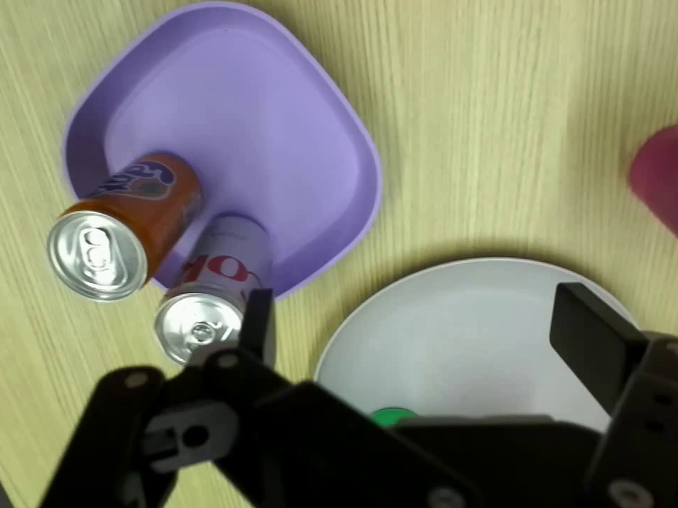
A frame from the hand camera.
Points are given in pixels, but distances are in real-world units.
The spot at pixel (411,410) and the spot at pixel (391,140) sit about 0.229 metres from each other.
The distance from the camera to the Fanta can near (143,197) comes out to 0.285 metres.
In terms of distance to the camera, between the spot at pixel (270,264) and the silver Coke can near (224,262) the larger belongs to the spot at pixel (270,264).
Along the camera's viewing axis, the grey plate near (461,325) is 0.402 metres out.
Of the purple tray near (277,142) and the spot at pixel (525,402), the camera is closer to the purple tray near (277,142).
